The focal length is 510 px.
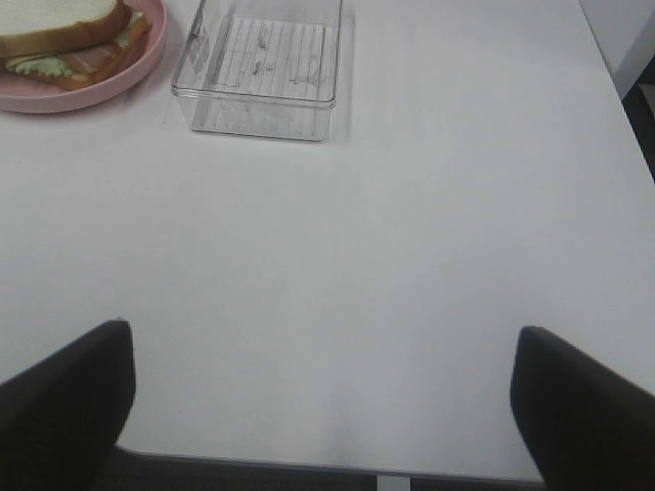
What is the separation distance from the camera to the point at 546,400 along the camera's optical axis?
10.6 centimetres

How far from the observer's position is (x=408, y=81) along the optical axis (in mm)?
500

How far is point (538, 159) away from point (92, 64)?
394 mm

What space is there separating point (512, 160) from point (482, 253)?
10.6 centimetres

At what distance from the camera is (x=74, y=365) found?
0.092 metres

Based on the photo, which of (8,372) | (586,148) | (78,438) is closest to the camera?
(78,438)

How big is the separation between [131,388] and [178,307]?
0.241m

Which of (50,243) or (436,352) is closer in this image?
(436,352)

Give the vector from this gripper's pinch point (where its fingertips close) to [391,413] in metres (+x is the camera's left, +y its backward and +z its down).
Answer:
(-0.039, -0.199, 0.085)

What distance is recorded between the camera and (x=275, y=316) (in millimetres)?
352

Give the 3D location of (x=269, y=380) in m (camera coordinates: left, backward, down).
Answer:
(0.037, -0.327, 0.098)

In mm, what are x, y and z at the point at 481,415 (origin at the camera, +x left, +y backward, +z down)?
(-96, -323, 119)

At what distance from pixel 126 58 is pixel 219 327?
0.946 feet

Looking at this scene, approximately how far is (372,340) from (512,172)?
0.201 meters

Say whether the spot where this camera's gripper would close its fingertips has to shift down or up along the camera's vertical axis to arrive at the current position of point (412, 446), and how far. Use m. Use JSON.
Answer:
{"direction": "down", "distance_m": 0.101}

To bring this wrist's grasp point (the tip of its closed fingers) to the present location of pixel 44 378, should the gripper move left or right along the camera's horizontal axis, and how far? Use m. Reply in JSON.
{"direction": "left", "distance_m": 0.048}

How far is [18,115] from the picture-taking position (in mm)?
444

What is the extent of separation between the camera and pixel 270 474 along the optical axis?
30.1cm

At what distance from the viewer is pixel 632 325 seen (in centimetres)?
36.5

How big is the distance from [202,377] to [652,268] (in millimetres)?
339

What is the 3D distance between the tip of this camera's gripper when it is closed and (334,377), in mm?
220

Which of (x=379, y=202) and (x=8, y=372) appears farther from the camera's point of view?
(x=379, y=202)

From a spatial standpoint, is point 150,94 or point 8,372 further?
point 150,94

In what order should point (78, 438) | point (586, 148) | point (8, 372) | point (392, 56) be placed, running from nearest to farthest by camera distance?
point (78, 438), point (8, 372), point (586, 148), point (392, 56)

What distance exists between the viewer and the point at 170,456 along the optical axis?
11.85 inches

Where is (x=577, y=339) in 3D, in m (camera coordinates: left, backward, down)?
(-0.173, -0.356, 0.078)

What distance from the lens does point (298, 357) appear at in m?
0.336
